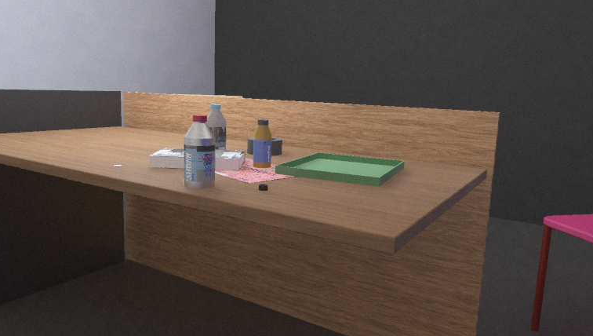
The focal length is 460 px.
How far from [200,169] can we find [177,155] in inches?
10.44

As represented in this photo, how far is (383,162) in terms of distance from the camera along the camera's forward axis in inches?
52.36

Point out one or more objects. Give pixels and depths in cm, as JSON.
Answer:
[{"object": "bottle", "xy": [199, 155], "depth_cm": 94.9}, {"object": "tray", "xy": [343, 167], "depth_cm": 126.4}, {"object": "book", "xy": [177, 158], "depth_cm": 116.7}]

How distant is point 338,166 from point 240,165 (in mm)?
273

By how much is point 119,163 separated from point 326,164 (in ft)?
1.86

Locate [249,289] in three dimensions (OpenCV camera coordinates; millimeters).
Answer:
(-200, 518, 1956)

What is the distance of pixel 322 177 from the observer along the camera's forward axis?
3.606 feet

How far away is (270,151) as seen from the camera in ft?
4.03

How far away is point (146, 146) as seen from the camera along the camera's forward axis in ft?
5.12

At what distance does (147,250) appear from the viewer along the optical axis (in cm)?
228.4

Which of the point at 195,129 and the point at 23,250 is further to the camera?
the point at 23,250

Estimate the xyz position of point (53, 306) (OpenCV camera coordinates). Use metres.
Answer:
(-0.987, 0.563, 1.851)

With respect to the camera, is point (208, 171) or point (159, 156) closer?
point (208, 171)

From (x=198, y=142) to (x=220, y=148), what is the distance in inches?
15.30

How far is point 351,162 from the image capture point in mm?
1365

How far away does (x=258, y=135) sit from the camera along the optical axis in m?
1.21

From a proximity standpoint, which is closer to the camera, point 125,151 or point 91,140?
point 125,151

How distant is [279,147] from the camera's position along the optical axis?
4.840 feet
